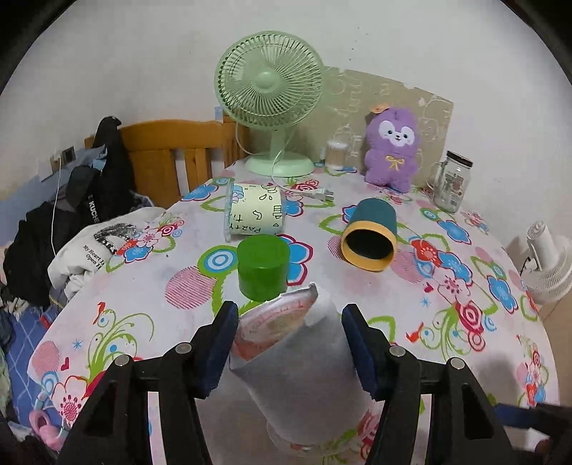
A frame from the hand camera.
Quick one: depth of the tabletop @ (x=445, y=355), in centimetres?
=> 16.1 cm.
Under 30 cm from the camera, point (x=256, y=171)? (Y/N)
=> N.
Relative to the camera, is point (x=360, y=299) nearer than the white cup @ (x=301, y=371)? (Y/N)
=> N.
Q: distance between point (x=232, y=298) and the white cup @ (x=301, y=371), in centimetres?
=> 14.5 cm.
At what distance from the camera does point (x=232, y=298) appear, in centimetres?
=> 21.2 cm.
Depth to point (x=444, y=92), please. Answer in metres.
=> 0.365 m.
